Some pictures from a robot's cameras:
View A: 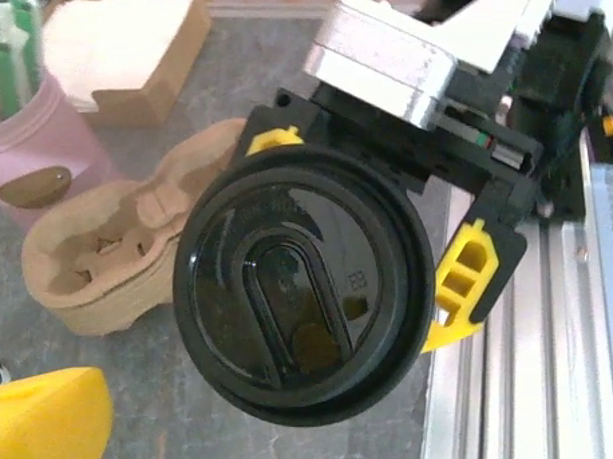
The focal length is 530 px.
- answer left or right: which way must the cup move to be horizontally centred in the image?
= right
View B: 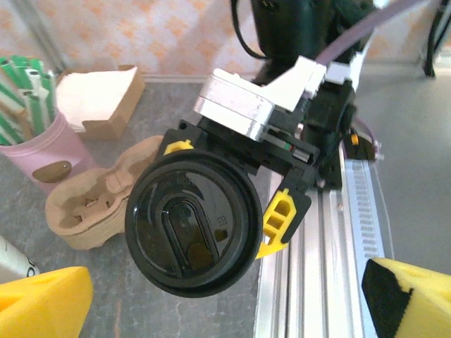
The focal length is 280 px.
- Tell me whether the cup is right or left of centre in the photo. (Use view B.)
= left
